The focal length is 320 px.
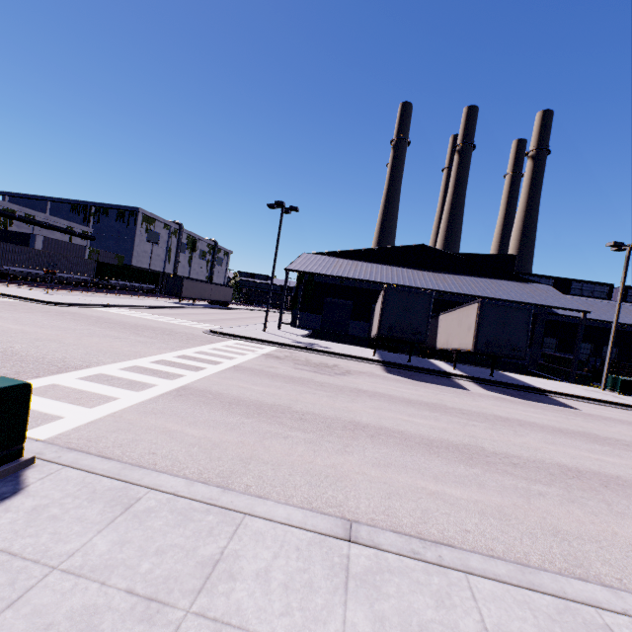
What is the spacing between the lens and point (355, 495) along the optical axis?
4996mm

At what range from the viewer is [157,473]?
427 centimetres

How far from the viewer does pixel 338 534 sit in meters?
3.65

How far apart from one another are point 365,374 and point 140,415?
1039 cm

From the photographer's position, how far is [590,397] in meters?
17.2

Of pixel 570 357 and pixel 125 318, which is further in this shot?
pixel 570 357

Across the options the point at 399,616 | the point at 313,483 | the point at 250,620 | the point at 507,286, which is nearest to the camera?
the point at 250,620

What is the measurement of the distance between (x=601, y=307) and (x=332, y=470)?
40.0 meters

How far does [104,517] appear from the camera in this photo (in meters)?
3.38

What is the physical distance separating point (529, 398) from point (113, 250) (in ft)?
226

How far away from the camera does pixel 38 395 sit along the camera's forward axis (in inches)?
271

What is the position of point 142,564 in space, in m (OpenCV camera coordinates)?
(-1.59, 2.28, 2.90)

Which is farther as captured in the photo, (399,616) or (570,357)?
(570,357)

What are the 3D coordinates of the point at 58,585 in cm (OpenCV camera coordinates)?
(-211, 221, 259)

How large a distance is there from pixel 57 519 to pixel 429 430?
7.92m

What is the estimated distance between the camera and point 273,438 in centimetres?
655

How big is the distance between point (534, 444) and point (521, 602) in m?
6.96

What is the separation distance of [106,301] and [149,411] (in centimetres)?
2748

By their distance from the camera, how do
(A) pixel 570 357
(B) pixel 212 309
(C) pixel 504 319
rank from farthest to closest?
(B) pixel 212 309
(A) pixel 570 357
(C) pixel 504 319

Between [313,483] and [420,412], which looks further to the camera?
[420,412]

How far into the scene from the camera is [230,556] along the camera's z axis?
10.3ft

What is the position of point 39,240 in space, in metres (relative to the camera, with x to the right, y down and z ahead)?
(-38.90, -10.61, 44.38)

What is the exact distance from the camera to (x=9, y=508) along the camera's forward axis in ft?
10.9
